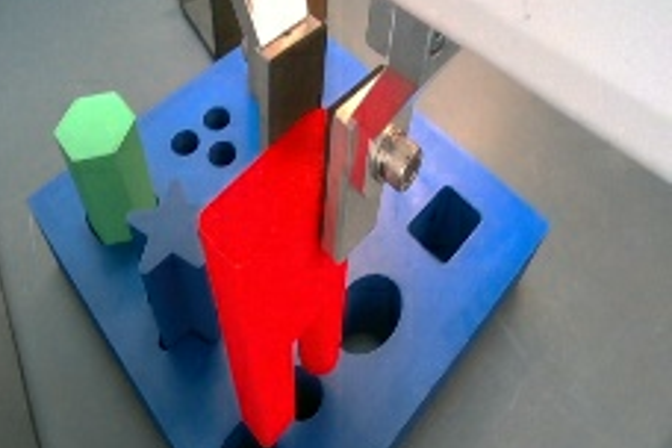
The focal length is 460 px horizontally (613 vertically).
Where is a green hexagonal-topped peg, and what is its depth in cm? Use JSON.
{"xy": [98, 140], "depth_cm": 23.3}
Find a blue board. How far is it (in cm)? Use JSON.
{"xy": [399, 290], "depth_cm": 25.9}
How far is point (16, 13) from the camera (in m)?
0.450
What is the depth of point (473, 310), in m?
0.253
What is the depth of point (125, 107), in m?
0.243
